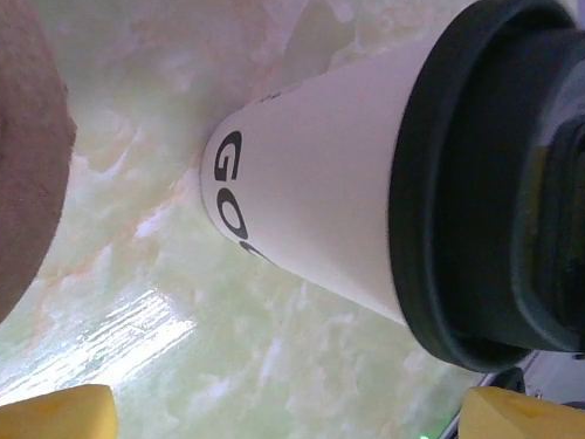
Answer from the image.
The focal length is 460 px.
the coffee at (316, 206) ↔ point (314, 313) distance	12.7 cm
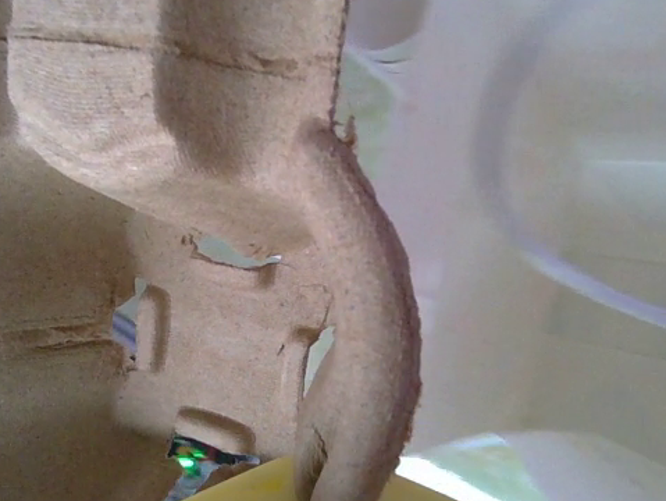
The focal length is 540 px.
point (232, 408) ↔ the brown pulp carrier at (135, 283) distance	3.5 cm
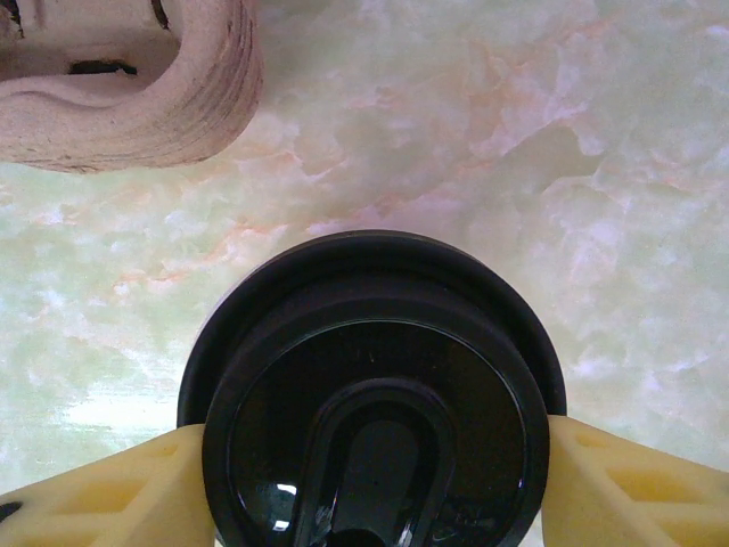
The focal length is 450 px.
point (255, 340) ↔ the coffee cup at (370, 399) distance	2.4 cm
